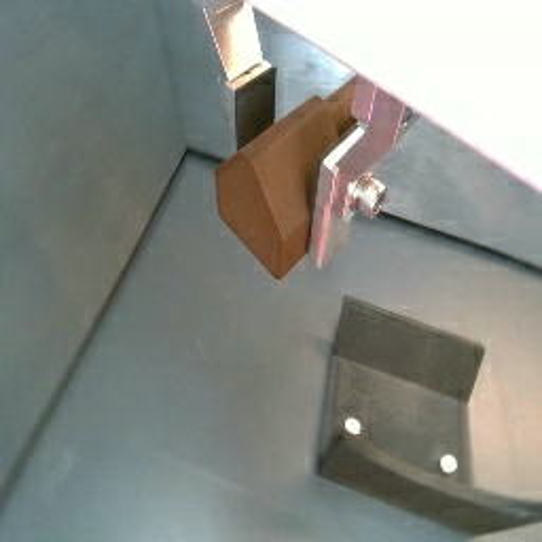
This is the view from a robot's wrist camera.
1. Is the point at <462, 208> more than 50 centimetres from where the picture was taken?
no
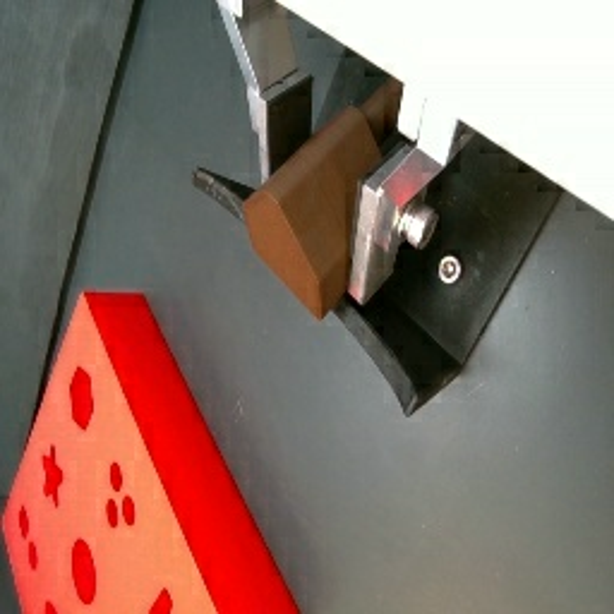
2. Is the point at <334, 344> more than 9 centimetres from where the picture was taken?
yes
